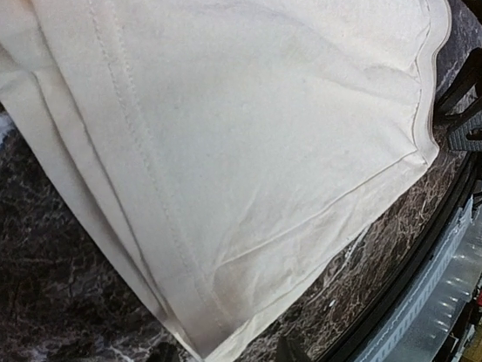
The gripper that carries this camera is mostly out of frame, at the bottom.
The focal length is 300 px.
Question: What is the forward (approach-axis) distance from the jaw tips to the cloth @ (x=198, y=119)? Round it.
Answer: The along-axis distance from the fingertips to the cloth @ (x=198, y=119) works out to 4 cm.

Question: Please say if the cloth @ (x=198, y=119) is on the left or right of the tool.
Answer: In the photo, the cloth @ (x=198, y=119) is found to the left of the gripper.

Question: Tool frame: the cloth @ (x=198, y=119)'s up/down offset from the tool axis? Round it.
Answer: In the end effector's frame, the cloth @ (x=198, y=119)'s up/down displacement from the approach line is 7 cm up.

